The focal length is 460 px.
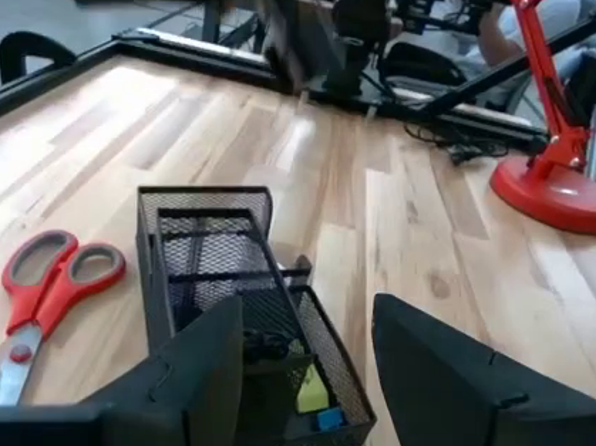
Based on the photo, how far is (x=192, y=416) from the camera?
5.9 cm

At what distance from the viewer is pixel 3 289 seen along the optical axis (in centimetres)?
29.6

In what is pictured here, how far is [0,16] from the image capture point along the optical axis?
3.392 m

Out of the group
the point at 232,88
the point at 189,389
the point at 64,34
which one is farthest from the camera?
the point at 64,34

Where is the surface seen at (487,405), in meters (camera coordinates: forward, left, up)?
(0.061, -0.025, -0.024)

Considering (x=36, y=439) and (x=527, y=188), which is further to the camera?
(x=527, y=188)

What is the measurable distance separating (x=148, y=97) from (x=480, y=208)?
44.5 centimetres

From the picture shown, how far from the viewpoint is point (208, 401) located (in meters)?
0.067

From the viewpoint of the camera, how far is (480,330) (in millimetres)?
369

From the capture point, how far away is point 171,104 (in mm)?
613

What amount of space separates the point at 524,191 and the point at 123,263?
461 mm

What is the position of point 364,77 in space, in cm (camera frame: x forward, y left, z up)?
(72.9, -10.3, 22.6)

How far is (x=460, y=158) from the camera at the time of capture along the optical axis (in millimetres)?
645

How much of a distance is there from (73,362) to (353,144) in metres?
0.455

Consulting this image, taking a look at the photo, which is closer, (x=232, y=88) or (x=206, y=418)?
(x=206, y=418)

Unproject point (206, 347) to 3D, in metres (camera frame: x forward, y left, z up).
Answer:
(0.075, 0.015, -0.021)

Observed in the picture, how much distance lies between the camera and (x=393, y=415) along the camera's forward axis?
0.307ft

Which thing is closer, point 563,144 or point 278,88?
point 563,144

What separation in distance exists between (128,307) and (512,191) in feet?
1.523

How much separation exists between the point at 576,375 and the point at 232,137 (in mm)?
423

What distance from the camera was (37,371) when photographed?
25.3cm

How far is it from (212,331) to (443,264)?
380 mm

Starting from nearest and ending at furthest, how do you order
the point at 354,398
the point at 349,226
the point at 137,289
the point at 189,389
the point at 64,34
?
the point at 189,389, the point at 354,398, the point at 137,289, the point at 349,226, the point at 64,34
